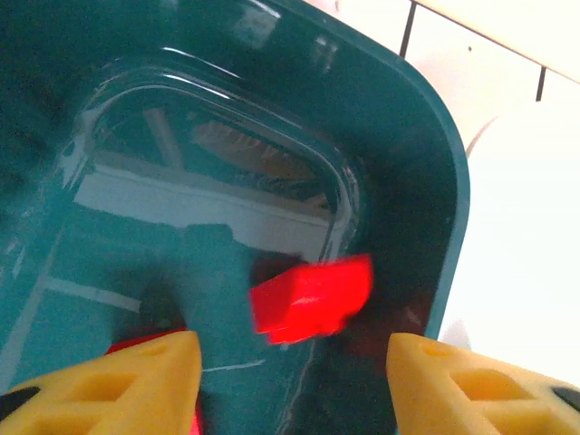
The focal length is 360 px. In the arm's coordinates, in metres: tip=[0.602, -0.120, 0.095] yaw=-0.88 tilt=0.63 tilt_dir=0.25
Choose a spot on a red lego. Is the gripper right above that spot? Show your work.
Red lego: pixel (309, 301)
Where the gripper would land: (245, 311)
Offset right in the image ≈ 0.016 m
Offset up in the image ≈ 0.009 m
Image right, in the arm's axes = (cos(yaw), sin(yaw)) = (cos(-0.88), sin(-0.88)) = (0.637, -0.771)
Image up, in the arm's axes = (-sin(yaw), cos(yaw)) = (0.771, 0.637)
Move = offset right × image right + offset up × image up = 0.016 × (0.637, -0.771) + 0.009 × (0.771, 0.637) = (0.017, -0.007) m
New position = tip + move = (0.602, -0.120) + (0.017, -0.007) = (0.619, -0.127) m
Length of the move = √(0.017² + (-0.007)²) = 0.018 m
Lined up (within 0.02 m)? 0.018 < 0.02, so yes
